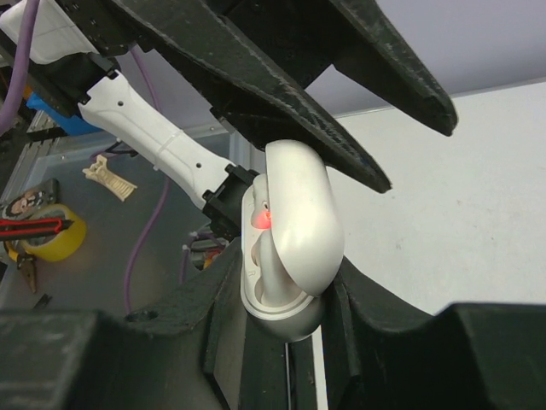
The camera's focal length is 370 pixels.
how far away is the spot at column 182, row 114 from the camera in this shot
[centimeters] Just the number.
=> 76.9
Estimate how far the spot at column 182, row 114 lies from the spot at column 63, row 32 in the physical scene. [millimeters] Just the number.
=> 421
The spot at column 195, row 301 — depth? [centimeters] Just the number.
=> 8.5
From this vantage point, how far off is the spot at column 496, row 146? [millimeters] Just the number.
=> 593
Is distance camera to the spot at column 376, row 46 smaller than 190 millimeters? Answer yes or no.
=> Yes.
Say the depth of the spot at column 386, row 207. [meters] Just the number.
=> 0.579
